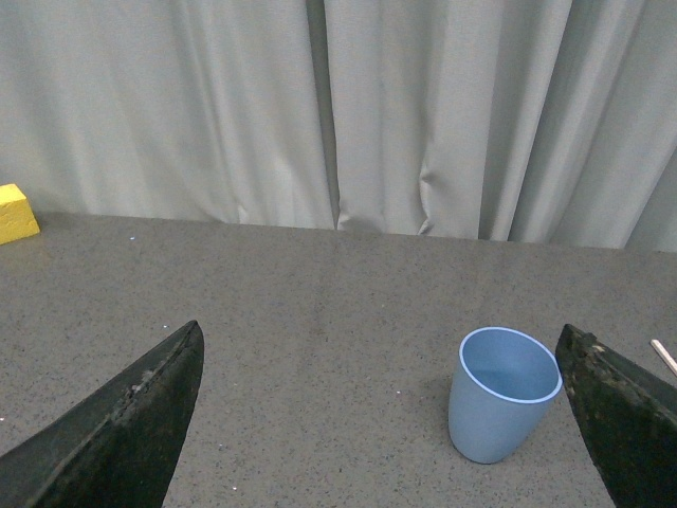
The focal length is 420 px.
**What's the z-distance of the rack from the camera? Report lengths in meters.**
This photo doesn't show any rack.

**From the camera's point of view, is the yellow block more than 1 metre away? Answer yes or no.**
No.

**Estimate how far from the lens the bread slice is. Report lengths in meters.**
The camera can't see the bread slice from here.

